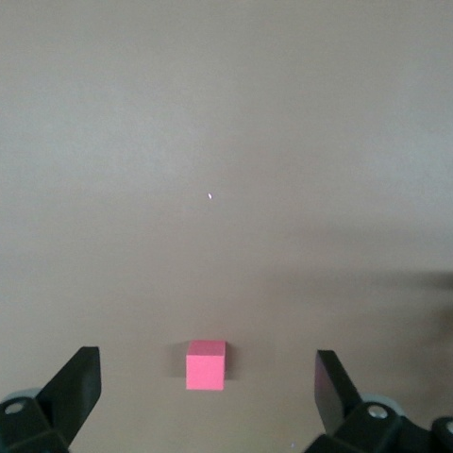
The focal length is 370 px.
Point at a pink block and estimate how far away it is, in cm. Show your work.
Location: (206, 354)
Edge pixels: (205, 341), (205, 389)
Apparent size = 389 - 341 = 48 px
Real size ≈ 7.7 cm
Distance = focal length × real size / apparent size = 370 × 7.7 / 48 = 59.4 cm
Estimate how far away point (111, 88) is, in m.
0.586
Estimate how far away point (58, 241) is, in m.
0.621
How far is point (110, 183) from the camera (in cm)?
60.7
